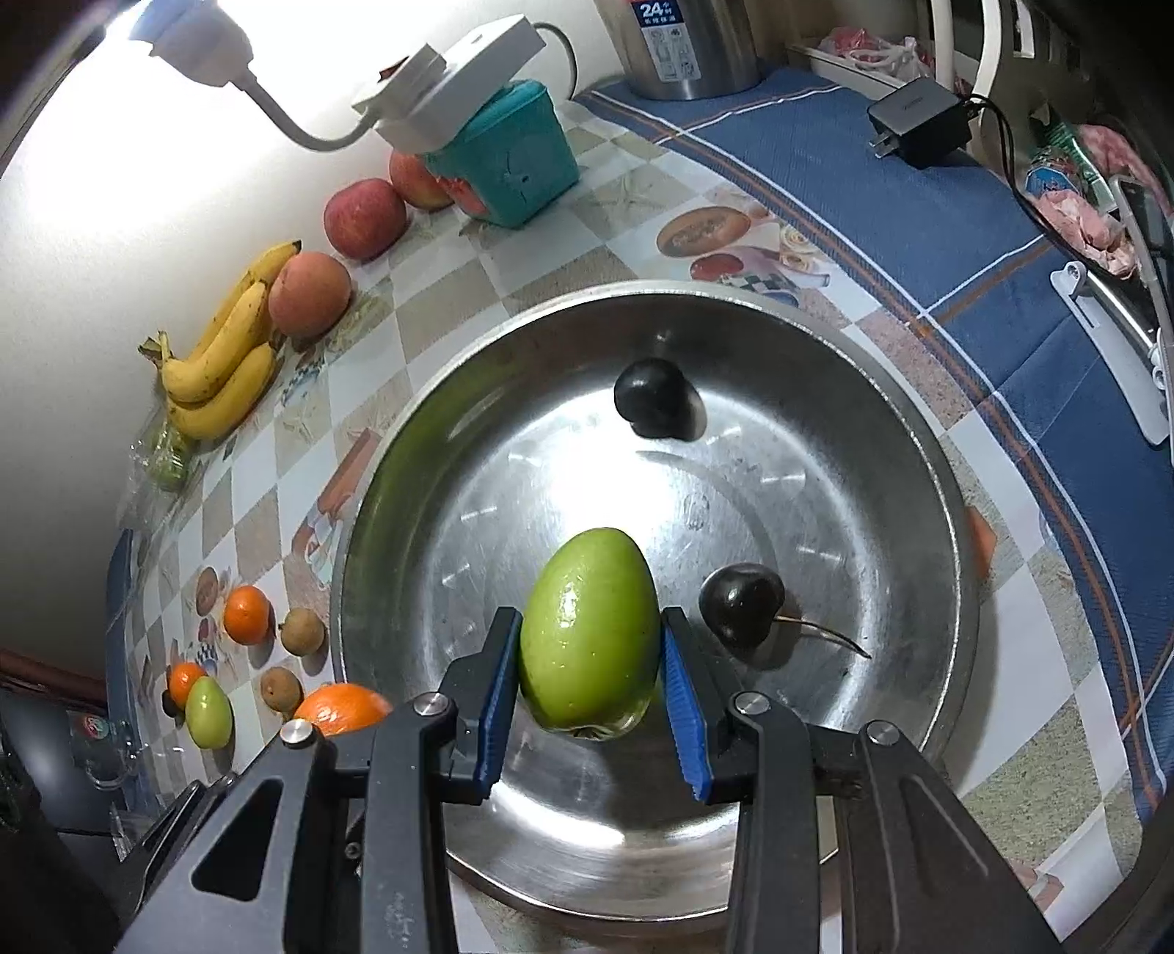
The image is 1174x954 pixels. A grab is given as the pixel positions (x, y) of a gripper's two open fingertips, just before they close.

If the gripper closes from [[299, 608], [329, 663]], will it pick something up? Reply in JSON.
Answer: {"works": true}

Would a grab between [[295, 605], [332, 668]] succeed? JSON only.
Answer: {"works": true}

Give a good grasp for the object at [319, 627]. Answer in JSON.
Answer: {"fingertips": [[296, 605], [332, 667]]}

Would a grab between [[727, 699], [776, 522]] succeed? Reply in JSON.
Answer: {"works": true}

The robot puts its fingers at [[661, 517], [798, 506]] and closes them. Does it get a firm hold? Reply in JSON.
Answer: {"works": false, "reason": "misses"}

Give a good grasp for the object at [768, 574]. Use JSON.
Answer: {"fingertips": [[669, 615], [812, 597]]}

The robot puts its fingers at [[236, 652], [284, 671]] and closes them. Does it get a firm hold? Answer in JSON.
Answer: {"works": false, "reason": "slips"}

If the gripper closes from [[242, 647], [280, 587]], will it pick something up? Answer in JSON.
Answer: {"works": true}

